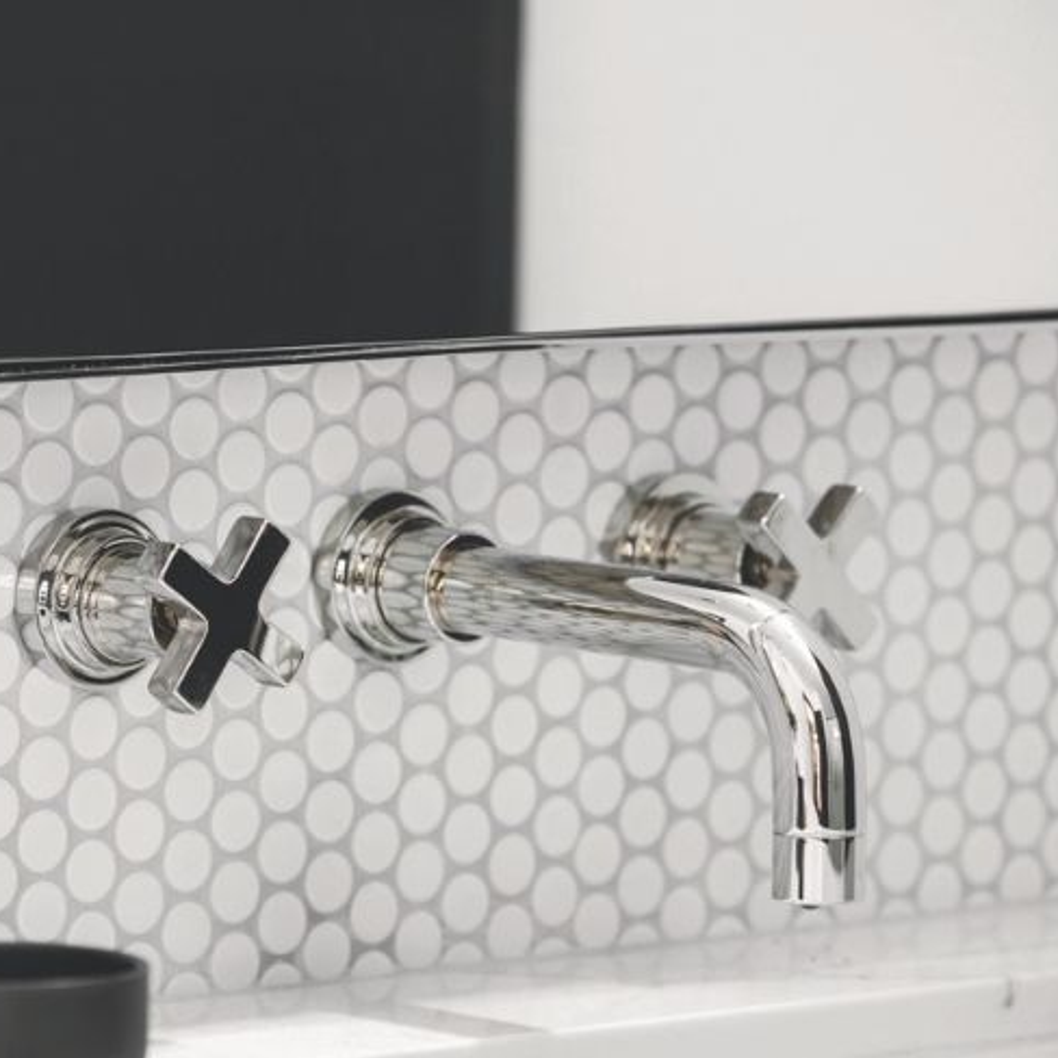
From the viewpoint of this photo, the wall-mounted chrome faucet at pixel <618, 614> is 151 centimetres away.
The distance between the camera and pixel <53, 601> comes out to 157 centimetres.
Seen from the camera, pixel <293, 983> lies at a depth of 167 centimetres.
As the crow flies, pixel <53, 601> to the wall-mounted chrome faucet at pixel <618, 614> is 20 centimetres.
Pixel <573, 493> sits 173 centimetres from the camera.
Pixel <965, 337> sits 186 centimetres from the camera.
